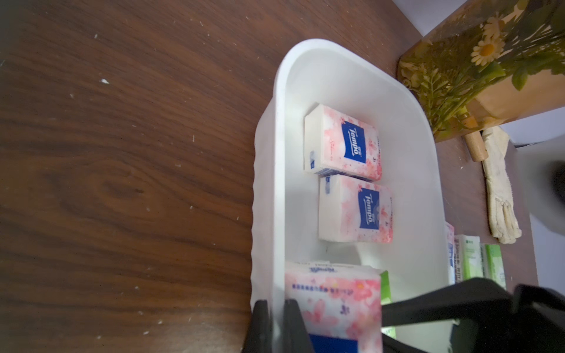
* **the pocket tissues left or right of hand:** Right
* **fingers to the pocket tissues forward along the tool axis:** 8 cm
